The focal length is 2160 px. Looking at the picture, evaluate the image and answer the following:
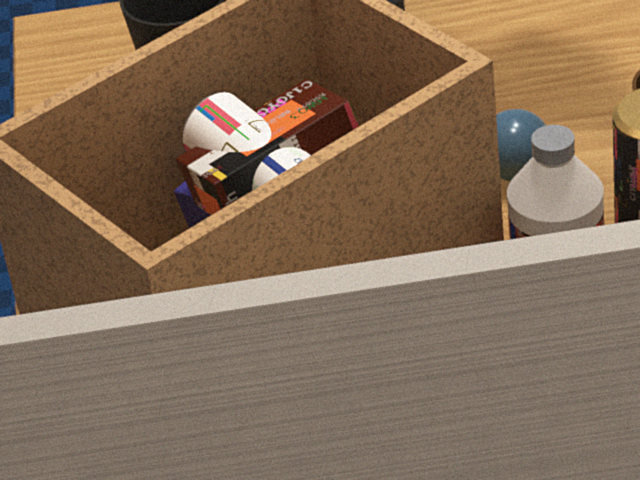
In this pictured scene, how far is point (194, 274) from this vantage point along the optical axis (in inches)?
54.61

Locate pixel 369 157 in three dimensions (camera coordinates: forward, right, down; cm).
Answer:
(144.9, 3.3, -5.5)

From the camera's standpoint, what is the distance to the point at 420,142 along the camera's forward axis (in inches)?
58.18

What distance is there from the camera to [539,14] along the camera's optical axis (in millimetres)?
1912

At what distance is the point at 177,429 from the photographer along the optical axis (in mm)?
1073

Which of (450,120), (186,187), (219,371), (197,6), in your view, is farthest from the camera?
(197,6)

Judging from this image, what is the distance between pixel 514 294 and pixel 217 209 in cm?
50.8

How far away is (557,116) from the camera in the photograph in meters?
1.80

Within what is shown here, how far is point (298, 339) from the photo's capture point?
1044 mm

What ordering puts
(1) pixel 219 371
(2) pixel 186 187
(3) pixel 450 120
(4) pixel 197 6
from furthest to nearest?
(4) pixel 197 6 > (2) pixel 186 187 > (3) pixel 450 120 > (1) pixel 219 371

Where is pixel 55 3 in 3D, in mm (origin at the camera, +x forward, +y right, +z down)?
(3672, -450, -402)

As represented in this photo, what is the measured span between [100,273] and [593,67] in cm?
59.2

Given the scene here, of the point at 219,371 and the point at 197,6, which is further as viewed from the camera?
the point at 197,6

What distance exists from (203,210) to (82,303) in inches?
5.65

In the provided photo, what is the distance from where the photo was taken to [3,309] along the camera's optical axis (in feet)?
10.09

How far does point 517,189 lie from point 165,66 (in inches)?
10.52

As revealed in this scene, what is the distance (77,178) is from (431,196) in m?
0.25

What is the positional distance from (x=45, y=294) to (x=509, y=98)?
0.49 m

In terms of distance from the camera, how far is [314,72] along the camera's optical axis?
1.66 meters

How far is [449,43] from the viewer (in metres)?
1.51

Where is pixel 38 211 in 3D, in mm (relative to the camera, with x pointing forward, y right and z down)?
(1453, -189, -19)

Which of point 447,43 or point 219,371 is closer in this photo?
point 219,371
